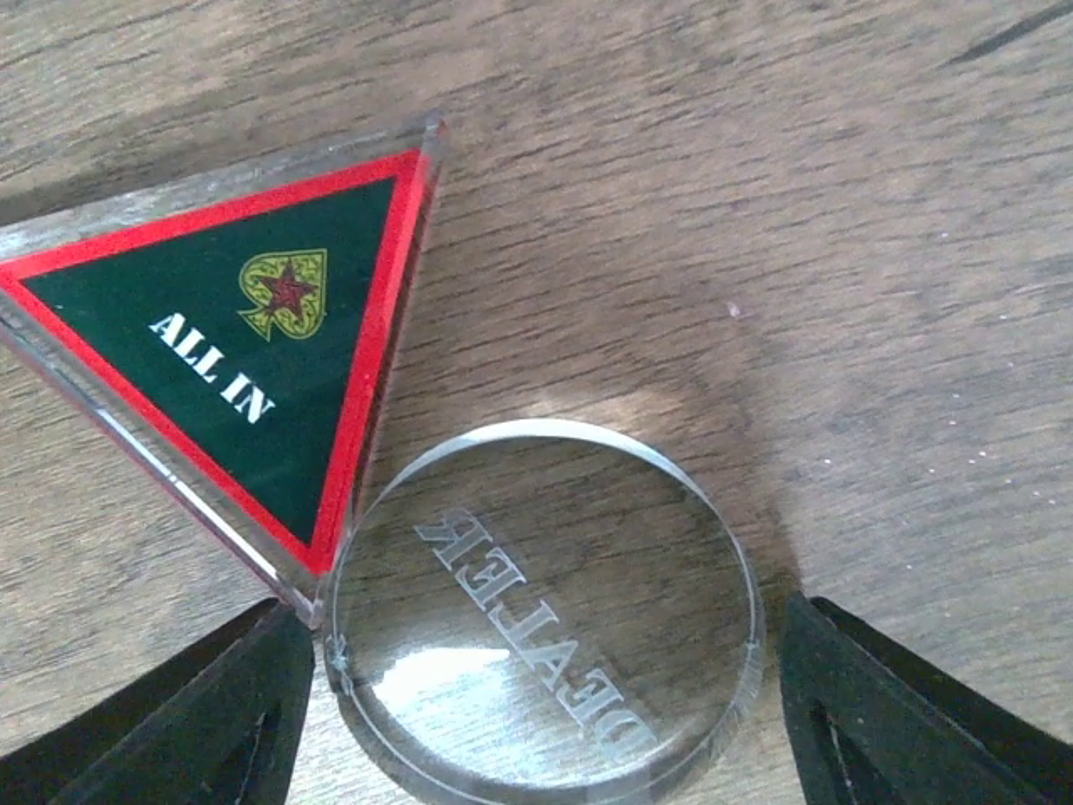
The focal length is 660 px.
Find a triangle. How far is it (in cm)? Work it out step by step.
Position in the image: (237, 319)
Opposite edges: (207, 206), (306, 567)
Apparent size = sqrt((306 - 207)**2 + (567 - 206)**2) = 374 px
Actual size ~ 5.2 cm
Depth = focal length * actual size / apparent size = 660 * 5.2 / 374 = 9.2 cm
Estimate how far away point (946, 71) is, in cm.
8.3
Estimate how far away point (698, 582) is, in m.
0.10
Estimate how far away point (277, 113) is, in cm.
8.6
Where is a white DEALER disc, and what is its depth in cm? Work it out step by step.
Position in the image: (545, 616)
Opposite edges: (329, 612), (761, 612)
Apparent size = 761 - 329 = 432 px
Actual size ~ 6.5 cm
Depth = focal length * actual size / apparent size = 660 * 6.5 / 432 = 9.9 cm
